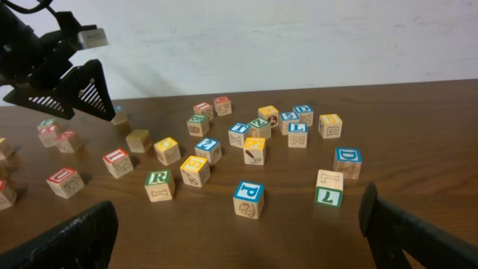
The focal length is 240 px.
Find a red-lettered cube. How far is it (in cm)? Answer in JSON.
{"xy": [65, 182], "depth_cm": 33.9}
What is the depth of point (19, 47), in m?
0.254
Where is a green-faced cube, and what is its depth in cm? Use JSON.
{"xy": [160, 186], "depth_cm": 31.5}
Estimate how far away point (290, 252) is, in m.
0.251
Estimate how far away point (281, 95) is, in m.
0.585
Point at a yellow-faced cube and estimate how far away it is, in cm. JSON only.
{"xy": [195, 167], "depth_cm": 33.2}
